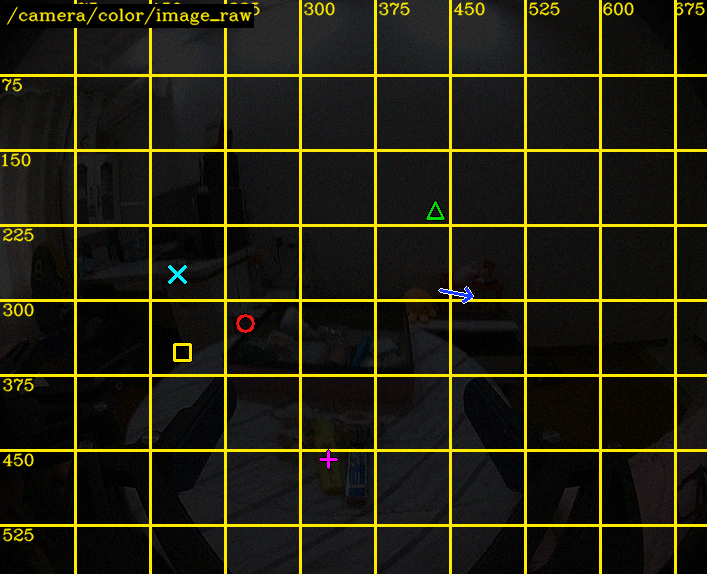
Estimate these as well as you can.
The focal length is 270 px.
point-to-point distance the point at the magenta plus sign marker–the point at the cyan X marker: 48.3 inches.
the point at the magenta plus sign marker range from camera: 10.0 inches.
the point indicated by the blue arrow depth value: 50.6 inches.
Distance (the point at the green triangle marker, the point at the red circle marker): 46.5 inches.
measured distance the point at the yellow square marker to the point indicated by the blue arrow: 78.4 inches.
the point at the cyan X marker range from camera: 44.5 inches.
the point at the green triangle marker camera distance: 53.9 inches.
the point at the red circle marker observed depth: 53.1 inches.
